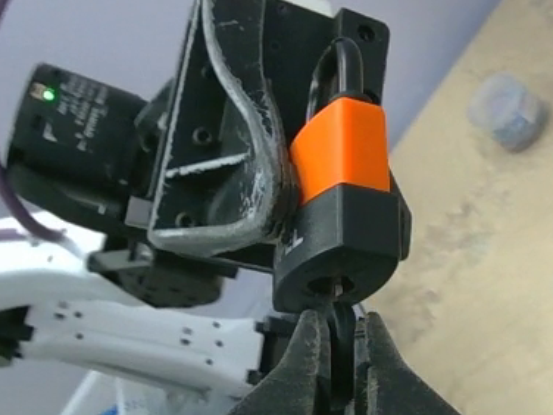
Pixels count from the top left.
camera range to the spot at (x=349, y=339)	5 inches
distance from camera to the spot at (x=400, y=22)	30 inches
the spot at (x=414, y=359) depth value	25 inches
